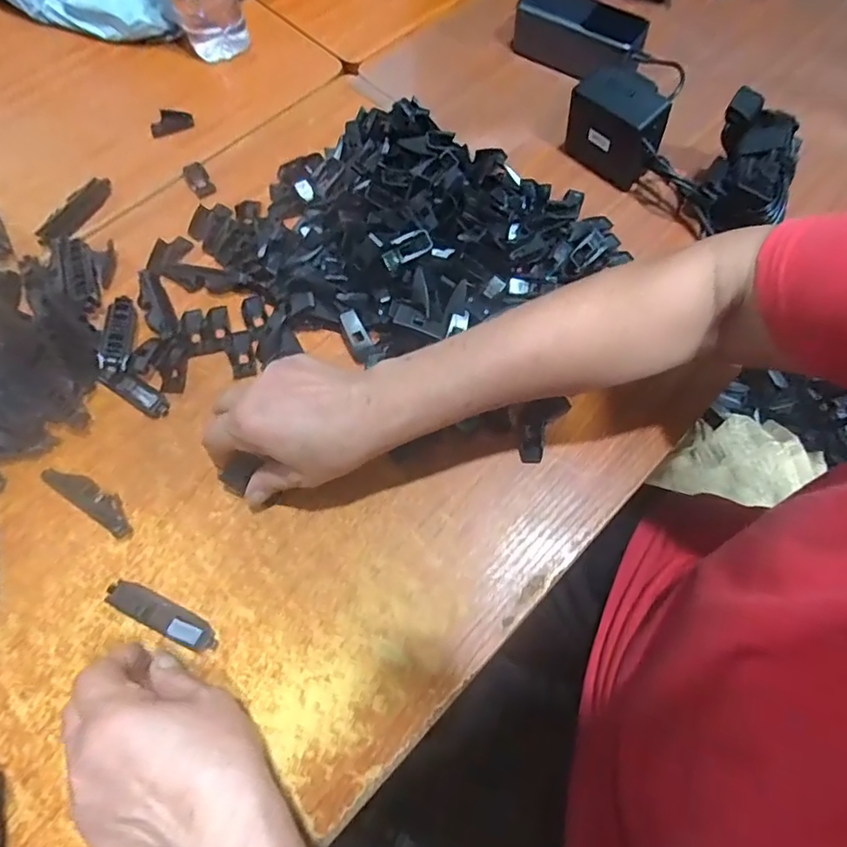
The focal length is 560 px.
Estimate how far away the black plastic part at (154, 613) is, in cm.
37.0
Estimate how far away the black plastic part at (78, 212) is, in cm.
49.7
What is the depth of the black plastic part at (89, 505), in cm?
40.0
